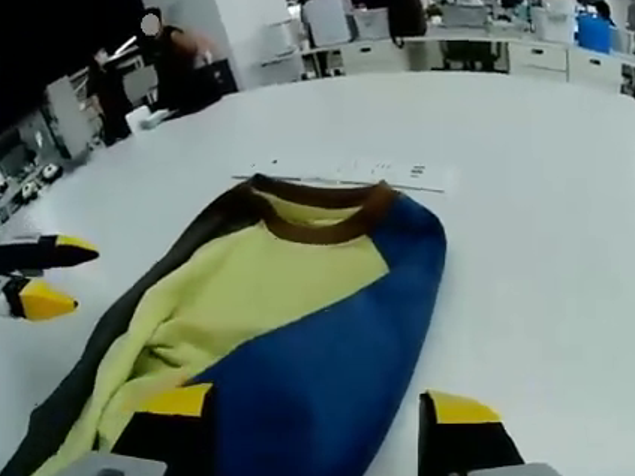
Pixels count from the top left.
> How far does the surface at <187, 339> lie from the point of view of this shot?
Along the camera's viewing axis, the surface at <187, 339> is 8.1 in out.
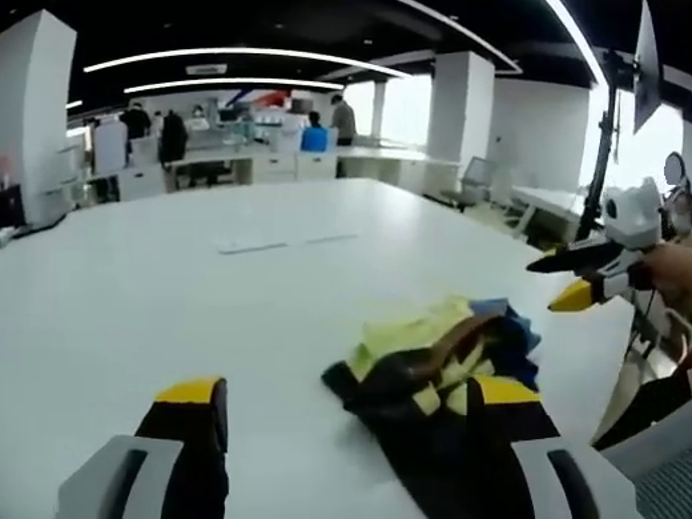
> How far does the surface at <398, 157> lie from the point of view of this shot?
Along the camera's viewing axis, the surface at <398, 157> is 118.0 in out.
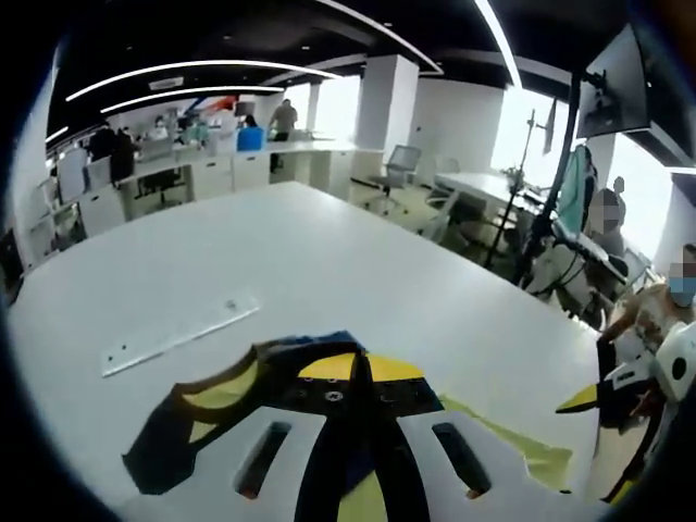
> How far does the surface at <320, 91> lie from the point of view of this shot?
Along the camera's viewing axis, the surface at <320, 91> is 198.4 in out.
